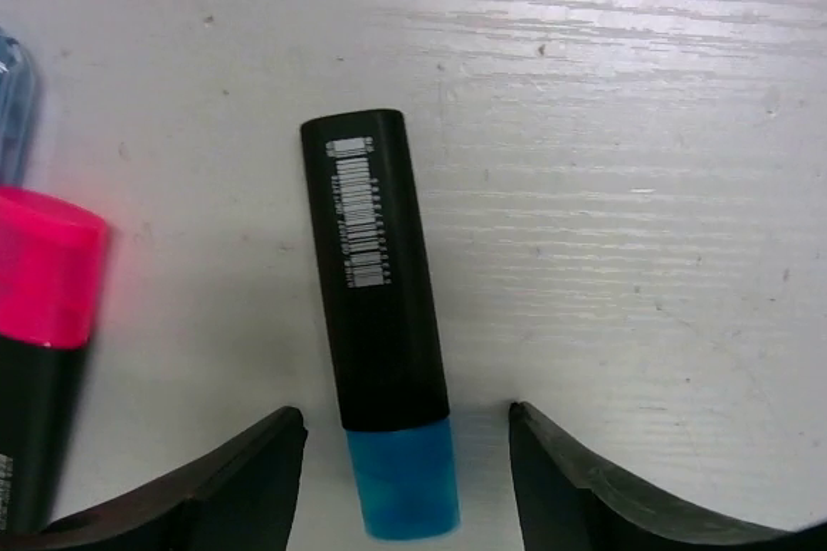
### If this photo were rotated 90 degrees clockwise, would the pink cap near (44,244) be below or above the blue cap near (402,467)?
above

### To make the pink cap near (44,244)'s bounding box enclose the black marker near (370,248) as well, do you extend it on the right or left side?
right

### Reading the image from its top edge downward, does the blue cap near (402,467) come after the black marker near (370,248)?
yes

